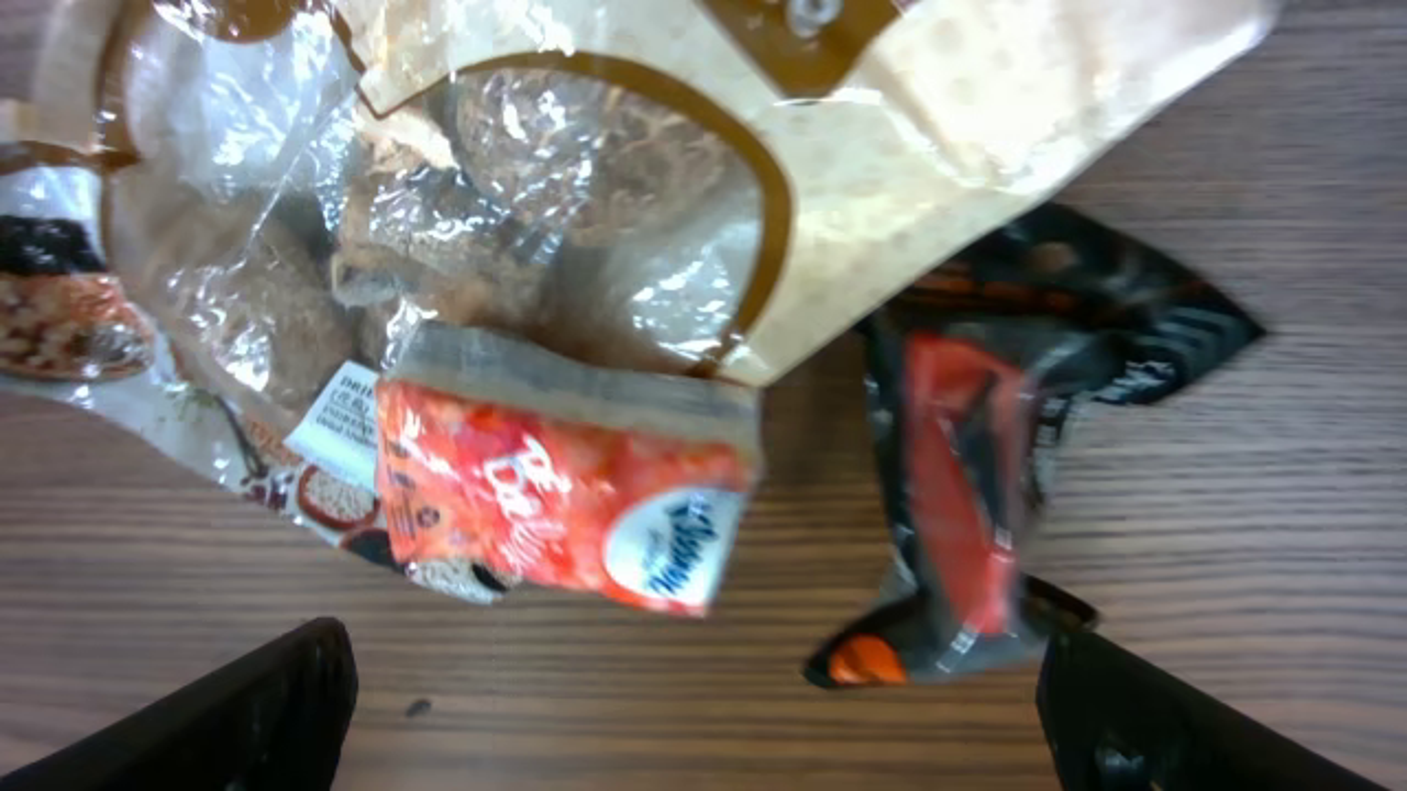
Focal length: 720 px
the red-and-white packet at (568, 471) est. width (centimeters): 4.3
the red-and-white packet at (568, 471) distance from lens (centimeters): 12.3
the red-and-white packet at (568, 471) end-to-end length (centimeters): 6.7
